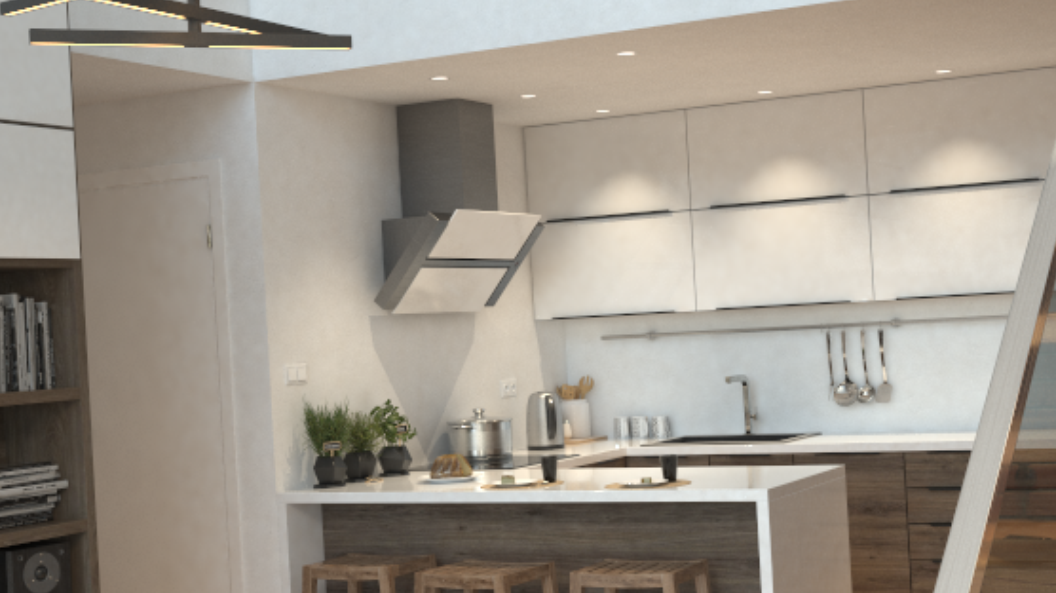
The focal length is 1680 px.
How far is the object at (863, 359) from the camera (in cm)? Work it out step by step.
Endpoints: (858, 327), (858, 402)
Physical size ≈ 34.6 cm
Size in the image = 402 - 327 = 75 px
Distance from the camera = focal length * physical size / size in the image = 1680 * 34.6 / 75 = 775.0 cm
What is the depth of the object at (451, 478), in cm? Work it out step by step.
Endpoints: (417, 480), (478, 479)
Physical size ≈ 23.2 cm
Size in the image = sqrt((478 - 417)^2 + (480 - 479)^2) = 61 px
Distance from the camera = focal length * physical size / size in the image = 1680 * 23.2 / 61 = 639.0 cm
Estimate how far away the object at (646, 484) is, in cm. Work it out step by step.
Endpoints: (606, 487), (686, 484)
Physical size ≈ 28.0 cm
Size in the image = sqrt((686 - 606)^2 + (487 - 484)^2) = 80 px
Distance from the camera = focal length * physical size / size in the image = 1680 * 28.0 / 80 = 588.0 cm
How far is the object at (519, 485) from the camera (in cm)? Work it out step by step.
Endpoints: (482, 486), (558, 484)
Physical size ≈ 27.9 cm
Size in the image = sqrt((558 - 482)^2 + (486 - 484)^2) = 76 px
Distance from the camera = focal length * physical size / size in the image = 1680 * 27.9 / 76 = 616.7 cm
